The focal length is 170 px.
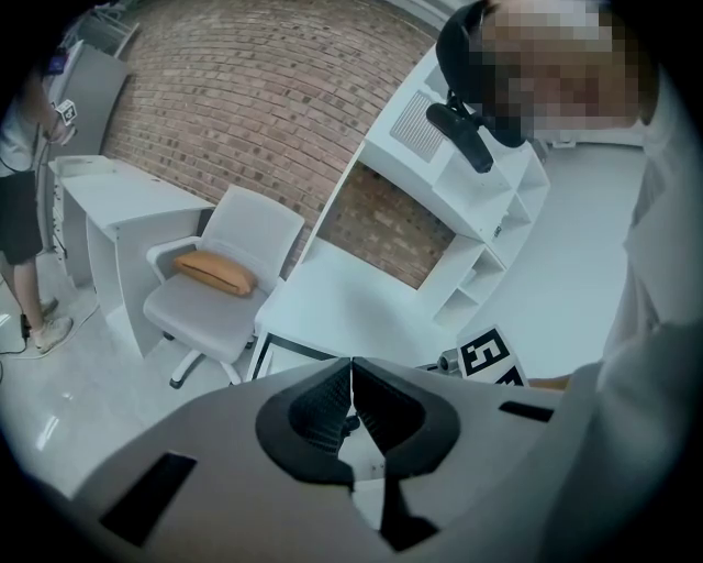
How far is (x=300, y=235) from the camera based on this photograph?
0.869 meters

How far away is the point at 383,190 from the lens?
2.679 feet

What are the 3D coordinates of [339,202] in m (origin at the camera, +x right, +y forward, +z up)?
(-0.053, 0.824, 0.394)

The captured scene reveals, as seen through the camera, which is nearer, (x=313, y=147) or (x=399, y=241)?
(x=313, y=147)

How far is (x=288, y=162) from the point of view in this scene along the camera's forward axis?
2.323 ft

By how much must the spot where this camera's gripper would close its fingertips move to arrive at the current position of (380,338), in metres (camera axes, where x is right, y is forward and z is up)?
(0.085, 0.373, -0.130)

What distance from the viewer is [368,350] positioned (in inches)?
16.01

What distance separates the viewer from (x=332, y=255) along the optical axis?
834mm

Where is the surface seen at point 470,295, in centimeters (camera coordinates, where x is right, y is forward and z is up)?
(65.3, 77.9, -9.4)

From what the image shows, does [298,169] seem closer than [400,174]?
No

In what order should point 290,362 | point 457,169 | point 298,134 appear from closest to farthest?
point 290,362 → point 298,134 → point 457,169

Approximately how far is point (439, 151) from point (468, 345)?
0.656 meters

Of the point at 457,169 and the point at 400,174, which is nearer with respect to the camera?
the point at 400,174

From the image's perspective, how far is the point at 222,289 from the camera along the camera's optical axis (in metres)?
0.654

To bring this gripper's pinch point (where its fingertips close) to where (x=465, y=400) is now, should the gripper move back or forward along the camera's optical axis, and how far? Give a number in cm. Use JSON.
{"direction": "back", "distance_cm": 6.6}

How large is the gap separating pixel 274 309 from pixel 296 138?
836 millimetres

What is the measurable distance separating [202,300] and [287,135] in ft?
2.860

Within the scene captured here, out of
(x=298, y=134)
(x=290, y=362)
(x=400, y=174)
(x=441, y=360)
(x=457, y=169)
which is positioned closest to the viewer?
(x=441, y=360)

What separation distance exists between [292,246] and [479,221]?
102.7 cm

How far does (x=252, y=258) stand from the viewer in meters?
0.768

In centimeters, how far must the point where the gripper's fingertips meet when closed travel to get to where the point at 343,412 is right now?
4.0

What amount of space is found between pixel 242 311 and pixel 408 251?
95.0 cm

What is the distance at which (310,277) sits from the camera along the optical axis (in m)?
0.576

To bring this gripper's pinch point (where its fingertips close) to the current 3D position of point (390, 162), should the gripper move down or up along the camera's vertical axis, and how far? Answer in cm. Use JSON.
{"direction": "up", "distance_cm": 48.4}

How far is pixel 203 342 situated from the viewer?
18.07 inches

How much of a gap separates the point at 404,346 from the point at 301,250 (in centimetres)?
71.4

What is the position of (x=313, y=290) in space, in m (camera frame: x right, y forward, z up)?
(-0.116, 0.515, -0.041)
